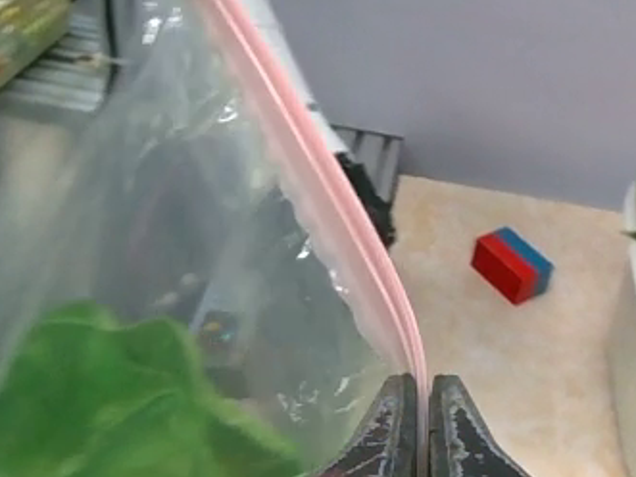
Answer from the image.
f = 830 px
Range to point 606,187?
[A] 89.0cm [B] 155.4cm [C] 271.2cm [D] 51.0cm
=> A
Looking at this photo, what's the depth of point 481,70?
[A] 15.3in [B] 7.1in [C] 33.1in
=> C
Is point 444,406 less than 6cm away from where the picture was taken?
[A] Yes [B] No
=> B
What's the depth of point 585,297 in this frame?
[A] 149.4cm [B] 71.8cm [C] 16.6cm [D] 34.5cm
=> B
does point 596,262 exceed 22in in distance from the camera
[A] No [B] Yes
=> B
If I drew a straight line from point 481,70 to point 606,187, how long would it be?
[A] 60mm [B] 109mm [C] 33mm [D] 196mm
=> D
